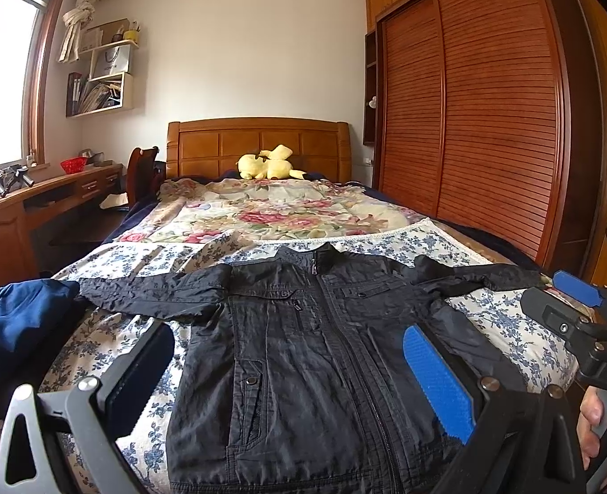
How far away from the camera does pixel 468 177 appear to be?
1.034 metres

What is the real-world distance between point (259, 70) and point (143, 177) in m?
1.223

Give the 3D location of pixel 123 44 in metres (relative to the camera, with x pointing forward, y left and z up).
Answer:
(1.267, 1.307, 1.513)

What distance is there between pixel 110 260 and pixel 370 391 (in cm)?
78.5

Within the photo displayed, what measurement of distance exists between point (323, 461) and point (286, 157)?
186.1 cm

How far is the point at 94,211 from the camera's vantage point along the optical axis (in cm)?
136.4

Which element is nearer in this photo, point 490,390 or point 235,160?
point 490,390

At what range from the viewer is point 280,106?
1.944m

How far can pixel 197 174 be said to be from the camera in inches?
72.95

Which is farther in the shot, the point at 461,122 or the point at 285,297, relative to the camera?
the point at 461,122

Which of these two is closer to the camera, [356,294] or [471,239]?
[356,294]

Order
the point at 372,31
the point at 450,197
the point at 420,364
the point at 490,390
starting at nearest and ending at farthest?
the point at 490,390
the point at 420,364
the point at 450,197
the point at 372,31

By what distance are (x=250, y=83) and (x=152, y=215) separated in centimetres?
134.7

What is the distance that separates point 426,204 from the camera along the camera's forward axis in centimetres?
137.4

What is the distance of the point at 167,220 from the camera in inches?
43.51

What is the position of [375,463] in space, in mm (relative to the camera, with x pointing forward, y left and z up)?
(222, -83, -236)

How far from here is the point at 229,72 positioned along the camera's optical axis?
68.79 inches

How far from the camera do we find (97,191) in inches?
55.32

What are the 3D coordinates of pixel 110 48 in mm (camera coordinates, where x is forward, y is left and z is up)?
(1245, 1421, 1503)

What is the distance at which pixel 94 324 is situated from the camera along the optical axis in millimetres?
407

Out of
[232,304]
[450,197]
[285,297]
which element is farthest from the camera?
[450,197]

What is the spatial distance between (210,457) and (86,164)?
229.9cm

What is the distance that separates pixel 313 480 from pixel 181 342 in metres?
0.315
